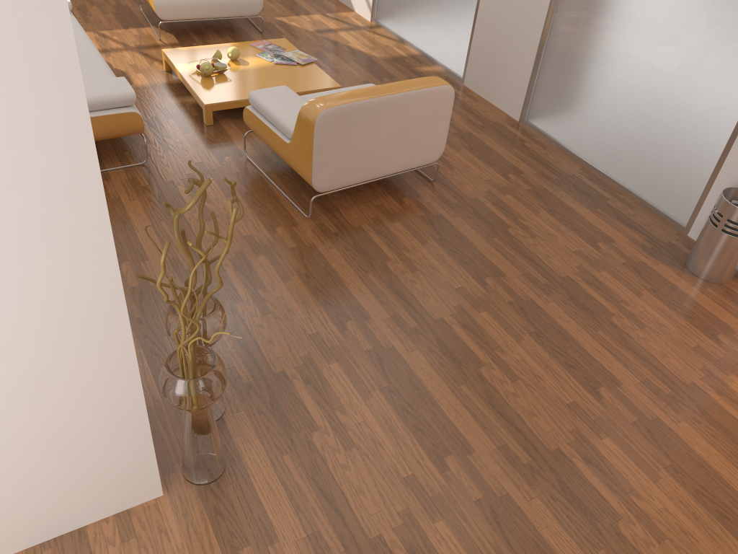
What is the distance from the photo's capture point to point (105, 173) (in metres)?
3.67

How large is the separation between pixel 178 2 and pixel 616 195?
12.2 ft

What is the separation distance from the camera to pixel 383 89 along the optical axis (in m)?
3.32

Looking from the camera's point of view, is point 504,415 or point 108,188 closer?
point 504,415

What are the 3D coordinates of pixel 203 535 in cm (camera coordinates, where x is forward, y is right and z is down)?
(207, -53, 83)

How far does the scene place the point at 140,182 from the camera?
11.9 ft

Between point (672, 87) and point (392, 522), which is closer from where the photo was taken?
point (392, 522)

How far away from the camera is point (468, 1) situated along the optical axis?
16.2 feet

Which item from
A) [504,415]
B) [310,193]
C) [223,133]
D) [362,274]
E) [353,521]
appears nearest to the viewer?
[353,521]

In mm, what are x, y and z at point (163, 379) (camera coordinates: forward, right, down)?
(1889, -608, 304)

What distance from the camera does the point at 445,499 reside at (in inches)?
88.5

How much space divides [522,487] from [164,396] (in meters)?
1.30

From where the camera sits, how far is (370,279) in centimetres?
315

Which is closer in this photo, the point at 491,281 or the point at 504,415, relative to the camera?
the point at 504,415

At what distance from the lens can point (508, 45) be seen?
4.65 metres

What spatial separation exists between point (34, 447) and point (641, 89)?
362 cm

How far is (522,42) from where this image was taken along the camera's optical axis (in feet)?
14.8

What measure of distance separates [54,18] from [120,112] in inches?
99.9

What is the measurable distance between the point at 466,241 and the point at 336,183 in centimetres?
77

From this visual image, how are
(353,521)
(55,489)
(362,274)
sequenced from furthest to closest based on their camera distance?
(362,274), (353,521), (55,489)

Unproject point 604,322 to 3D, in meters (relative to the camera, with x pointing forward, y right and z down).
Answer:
(3.07, 1.13, 0.22)

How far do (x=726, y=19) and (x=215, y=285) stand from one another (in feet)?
9.51

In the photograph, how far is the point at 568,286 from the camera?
326cm
